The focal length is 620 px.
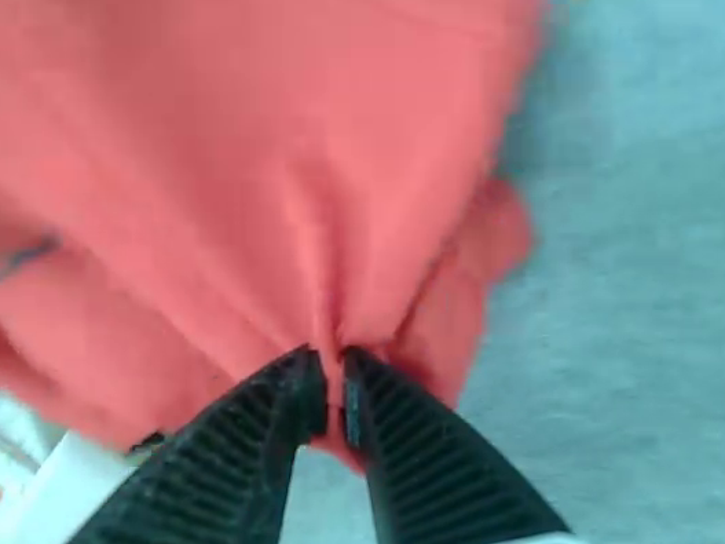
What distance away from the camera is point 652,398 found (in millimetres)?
189

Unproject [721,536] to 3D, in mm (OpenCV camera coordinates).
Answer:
(124, 91, 215)

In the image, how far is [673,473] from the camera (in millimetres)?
204

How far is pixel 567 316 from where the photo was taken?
17.9 cm

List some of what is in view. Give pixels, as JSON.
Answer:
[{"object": "red shirt", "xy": [248, 165]}]

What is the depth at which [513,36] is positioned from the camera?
0.138 meters

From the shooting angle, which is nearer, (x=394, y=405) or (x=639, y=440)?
(x=394, y=405)

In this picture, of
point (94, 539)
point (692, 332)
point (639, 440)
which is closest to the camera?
point (94, 539)

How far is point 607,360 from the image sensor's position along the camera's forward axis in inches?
7.26

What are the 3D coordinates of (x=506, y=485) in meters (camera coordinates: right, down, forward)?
(0.021, 0.032, 0.092)

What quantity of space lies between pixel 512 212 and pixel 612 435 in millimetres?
88

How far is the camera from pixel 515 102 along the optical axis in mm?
148

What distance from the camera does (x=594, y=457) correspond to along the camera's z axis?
0.676ft

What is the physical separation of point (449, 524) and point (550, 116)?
0.102 meters

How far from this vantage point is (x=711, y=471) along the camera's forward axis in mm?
200

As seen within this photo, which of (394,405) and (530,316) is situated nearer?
(394,405)

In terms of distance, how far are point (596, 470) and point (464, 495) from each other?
0.453ft
